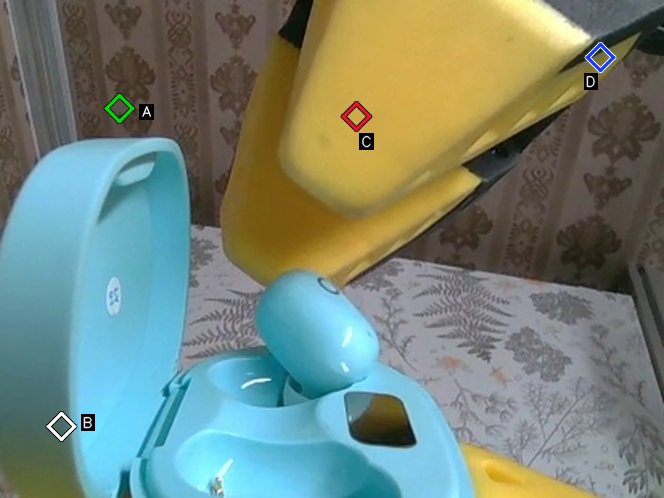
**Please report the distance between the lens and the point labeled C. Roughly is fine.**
8 cm

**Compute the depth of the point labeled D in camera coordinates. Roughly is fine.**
9 cm

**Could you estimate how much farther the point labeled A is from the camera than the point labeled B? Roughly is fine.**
73 cm

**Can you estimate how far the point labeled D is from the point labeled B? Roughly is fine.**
9 cm

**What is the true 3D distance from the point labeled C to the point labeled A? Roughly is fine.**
78 cm

